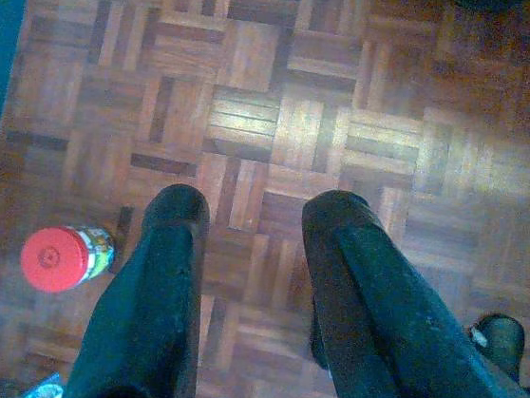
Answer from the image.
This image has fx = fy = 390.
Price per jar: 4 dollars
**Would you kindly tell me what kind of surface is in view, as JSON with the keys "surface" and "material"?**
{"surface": "parquet floor", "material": "wood"}

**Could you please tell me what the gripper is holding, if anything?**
The gripper isn't holding anything between its fingers.

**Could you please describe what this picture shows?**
Two dark gripper fingers reach over a wooden parquet floor, with a red-lidded container to the left and a few partly visible objects near the edges.

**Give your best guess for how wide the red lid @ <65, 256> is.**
9.3cm

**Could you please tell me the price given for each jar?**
4 dollars

